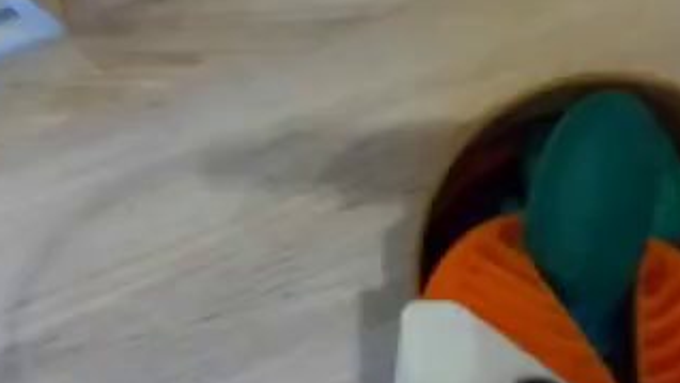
I need to know which is nearer the camera, the spot at (492, 152) or the spot at (360, 155).
the spot at (492, 152)
Depth of the spot at (219, 287) from the viewer?
about 36.2 cm
How much distance separates the camera from the spot at (41, 191)?
about 37.0 cm
please estimate depth for the spot at (317, 319)
about 35.8 cm
what depth is the spot at (430, 159) at
about 36.7 cm
Where along the depth axis is the spot at (112, 131), counting from the camera?
about 37.3 cm
